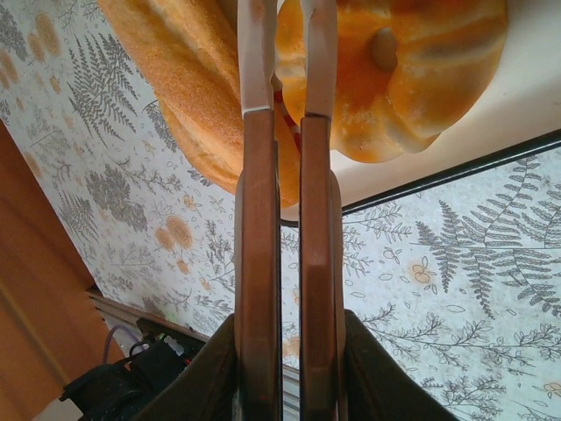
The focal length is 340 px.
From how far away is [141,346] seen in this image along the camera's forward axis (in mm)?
548

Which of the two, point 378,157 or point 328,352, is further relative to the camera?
point 378,157

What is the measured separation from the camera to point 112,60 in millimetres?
298

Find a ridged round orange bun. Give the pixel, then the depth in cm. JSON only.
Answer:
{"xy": [421, 79], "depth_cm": 11.6}

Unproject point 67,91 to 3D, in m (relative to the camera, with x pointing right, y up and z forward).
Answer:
(-0.236, 0.134, 0.372)

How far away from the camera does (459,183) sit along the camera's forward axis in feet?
0.566

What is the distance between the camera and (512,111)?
141mm

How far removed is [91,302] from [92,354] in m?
0.114

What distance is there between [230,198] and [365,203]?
0.439ft

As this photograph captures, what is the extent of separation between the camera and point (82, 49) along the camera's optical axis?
317mm

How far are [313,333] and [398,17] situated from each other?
10.4 centimetres

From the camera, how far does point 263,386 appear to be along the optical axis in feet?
0.250

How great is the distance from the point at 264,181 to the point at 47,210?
0.728 m

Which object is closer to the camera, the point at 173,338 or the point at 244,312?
the point at 244,312

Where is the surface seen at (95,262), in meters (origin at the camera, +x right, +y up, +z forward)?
(-0.329, -0.086, 0.598)

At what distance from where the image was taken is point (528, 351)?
0.192 meters

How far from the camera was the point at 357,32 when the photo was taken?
13.1 cm

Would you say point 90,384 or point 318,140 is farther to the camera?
point 90,384
